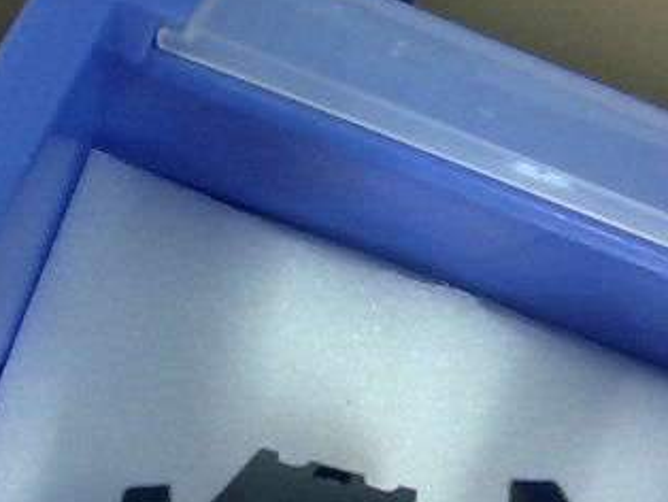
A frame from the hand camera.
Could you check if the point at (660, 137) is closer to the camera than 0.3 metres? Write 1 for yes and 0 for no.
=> 1
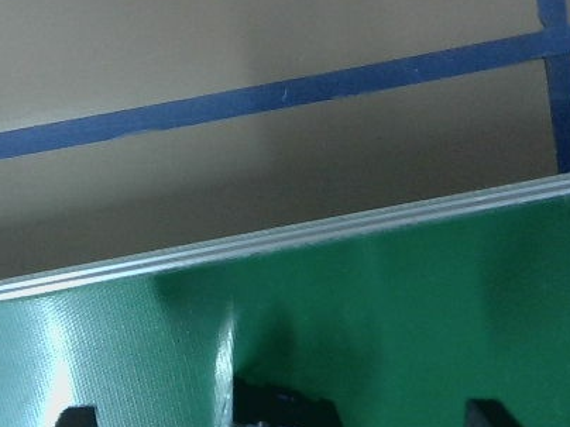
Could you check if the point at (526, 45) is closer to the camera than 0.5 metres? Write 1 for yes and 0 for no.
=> 1
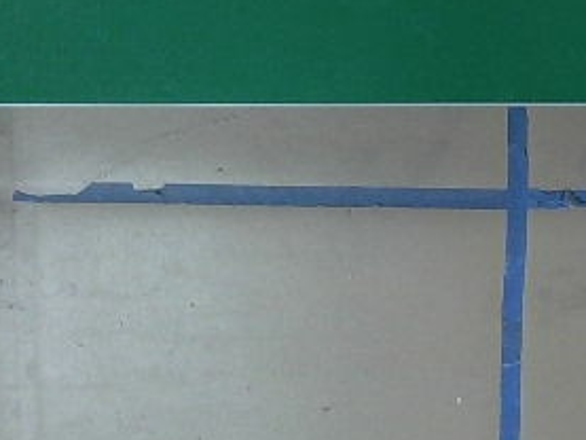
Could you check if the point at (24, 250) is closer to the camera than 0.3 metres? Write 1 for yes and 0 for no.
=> 0
